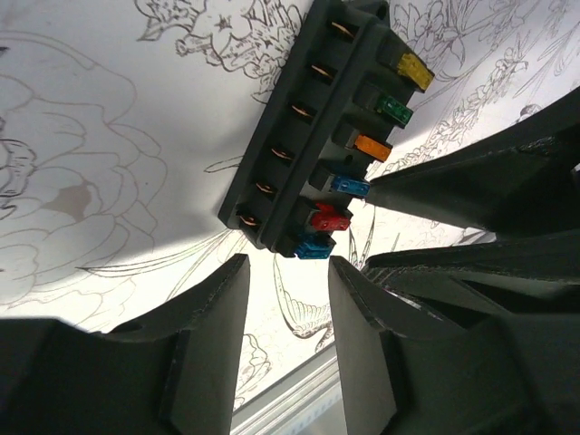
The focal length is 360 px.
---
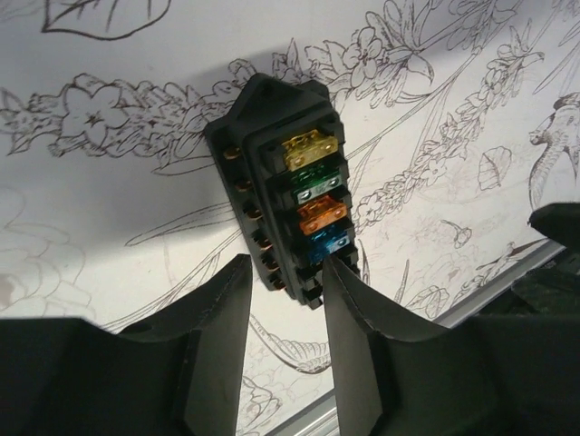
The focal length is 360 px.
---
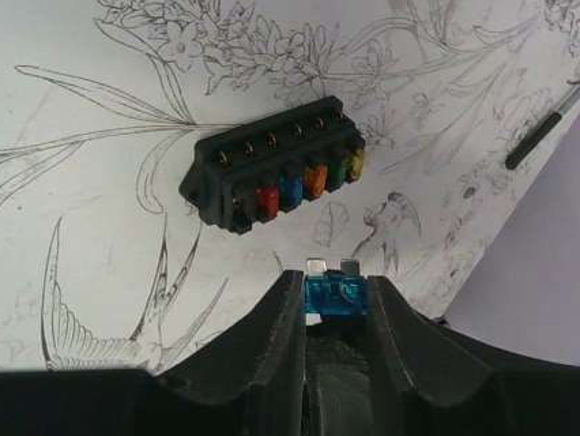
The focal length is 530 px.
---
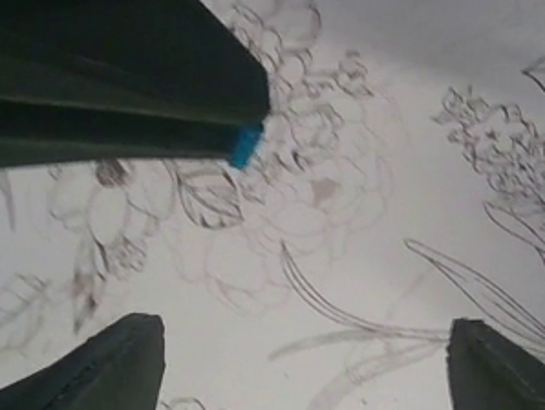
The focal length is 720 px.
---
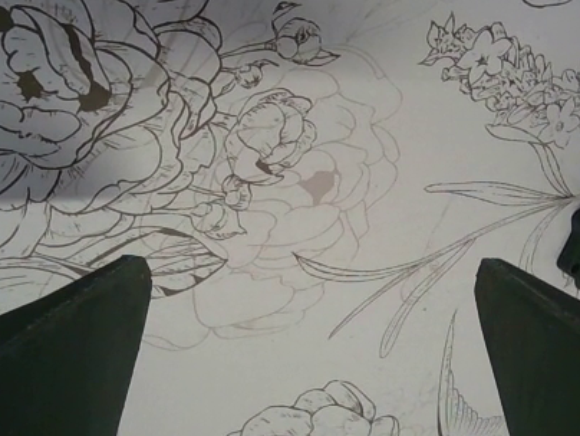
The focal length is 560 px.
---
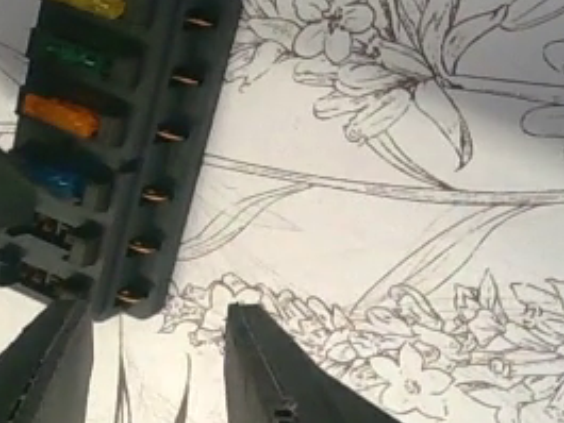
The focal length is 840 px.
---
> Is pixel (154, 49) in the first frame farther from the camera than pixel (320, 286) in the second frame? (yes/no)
No.
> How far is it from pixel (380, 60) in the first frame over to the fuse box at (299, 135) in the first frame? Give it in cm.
3.7 centimeters.
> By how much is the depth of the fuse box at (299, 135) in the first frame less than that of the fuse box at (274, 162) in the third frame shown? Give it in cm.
14.7 centimeters.
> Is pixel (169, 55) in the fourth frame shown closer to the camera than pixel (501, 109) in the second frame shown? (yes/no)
Yes.
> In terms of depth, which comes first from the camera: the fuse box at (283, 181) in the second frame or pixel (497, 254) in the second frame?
The fuse box at (283, 181) in the second frame.
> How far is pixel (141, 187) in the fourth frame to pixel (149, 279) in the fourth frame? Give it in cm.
4.9 centimeters.
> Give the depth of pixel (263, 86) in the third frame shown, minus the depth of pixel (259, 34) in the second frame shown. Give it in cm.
15.1 centimeters.
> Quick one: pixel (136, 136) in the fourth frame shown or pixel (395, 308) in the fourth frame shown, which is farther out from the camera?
Pixel (395, 308) in the fourth frame shown.
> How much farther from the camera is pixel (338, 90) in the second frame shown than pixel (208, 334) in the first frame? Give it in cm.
7.2 centimeters.
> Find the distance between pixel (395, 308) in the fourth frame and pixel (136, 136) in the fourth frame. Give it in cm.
13.4 centimeters.
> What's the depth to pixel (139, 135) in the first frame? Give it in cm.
11.1 centimeters.
